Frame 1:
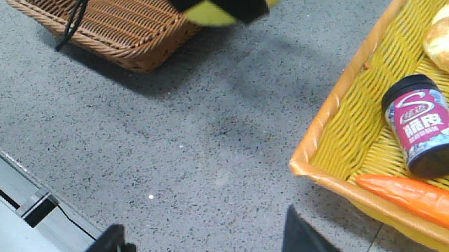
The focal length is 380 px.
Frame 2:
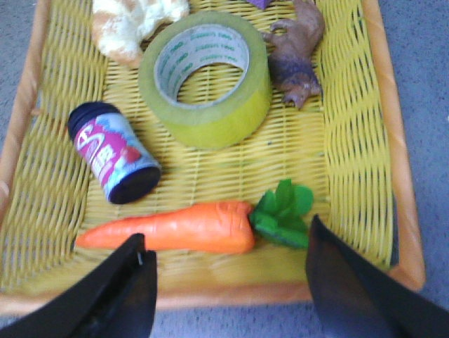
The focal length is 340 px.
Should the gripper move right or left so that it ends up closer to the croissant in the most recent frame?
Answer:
left
